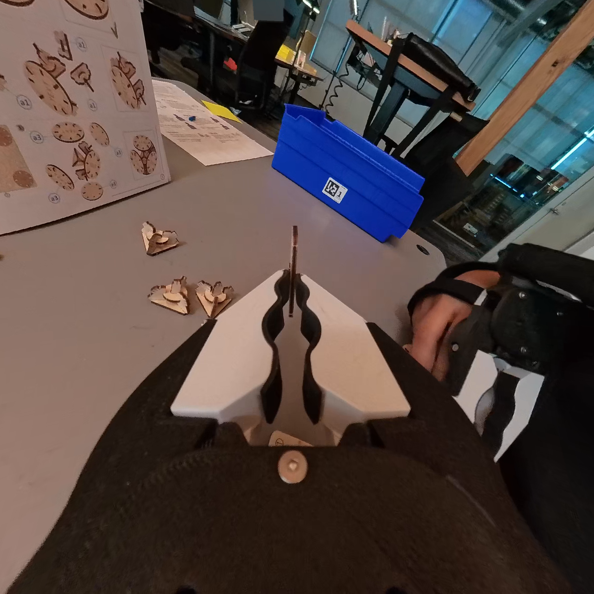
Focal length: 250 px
<question>Based on this photo, what's the distance between the instruction board at x=71, y=112 and the paper at x=205, y=131, in millimeters? Digits only.</question>
<answer>314</answer>
<question>what depth is the thin wooden plate at x=294, y=254 at
(Unit: millimeters) Digits only.</question>
<answer>139</answer>
<question>How much distance separates the camera from the surface at x=73, y=266, in millimeters? Digits only.</question>
<answer>183</answer>
<question>distance from camera to the grey table at x=80, y=337, in millimeters? Digits only.</question>
<answer>155</answer>
<question>Camera-to-paper at x=205, y=131 range, in millimeters? Digits only.</question>
<answer>456</answer>
